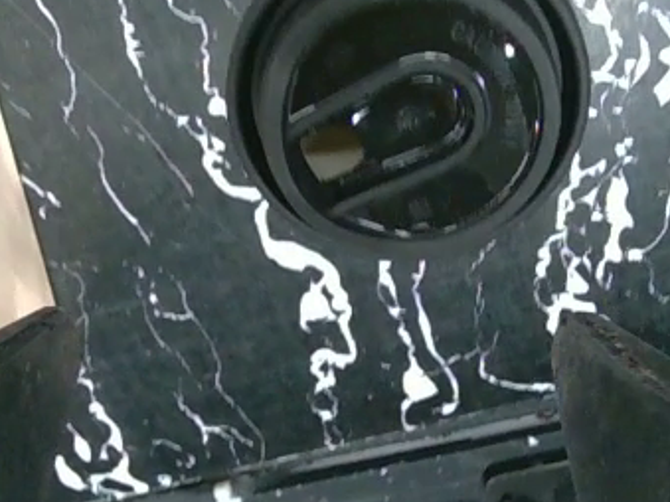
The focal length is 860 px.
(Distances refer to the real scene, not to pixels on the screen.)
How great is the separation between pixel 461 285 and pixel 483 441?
9.0 centimetres

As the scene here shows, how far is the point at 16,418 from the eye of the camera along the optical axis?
4.98 inches

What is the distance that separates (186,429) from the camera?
40.9 centimetres

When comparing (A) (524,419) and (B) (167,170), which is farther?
(A) (524,419)

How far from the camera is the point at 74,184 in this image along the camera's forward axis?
34.6cm

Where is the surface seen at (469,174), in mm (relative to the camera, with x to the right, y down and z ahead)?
(32, -18, 206)

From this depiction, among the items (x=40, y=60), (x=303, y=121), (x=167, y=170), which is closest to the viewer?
(x=303, y=121)

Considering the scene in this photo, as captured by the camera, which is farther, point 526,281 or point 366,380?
point 366,380

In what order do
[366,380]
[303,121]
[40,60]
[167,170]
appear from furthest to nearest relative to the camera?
[366,380], [167,170], [40,60], [303,121]

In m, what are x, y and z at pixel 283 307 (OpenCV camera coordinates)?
(-0.022, 0.024, 0.373)

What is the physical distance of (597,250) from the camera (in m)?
0.355

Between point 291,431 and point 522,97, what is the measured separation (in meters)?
0.253

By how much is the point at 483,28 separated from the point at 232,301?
0.212 metres

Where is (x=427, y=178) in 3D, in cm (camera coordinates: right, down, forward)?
(2.2, -1.7, 20.7)

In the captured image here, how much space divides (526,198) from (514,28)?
0.042 metres

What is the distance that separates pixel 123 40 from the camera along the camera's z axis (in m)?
0.316

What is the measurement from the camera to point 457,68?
0.634 feet

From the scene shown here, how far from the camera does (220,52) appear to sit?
31.7 cm

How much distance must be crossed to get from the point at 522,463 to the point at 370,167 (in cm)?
25.4

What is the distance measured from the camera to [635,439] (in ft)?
0.356

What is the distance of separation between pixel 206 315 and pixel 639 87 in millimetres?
201

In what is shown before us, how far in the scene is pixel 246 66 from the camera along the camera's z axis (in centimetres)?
20.3
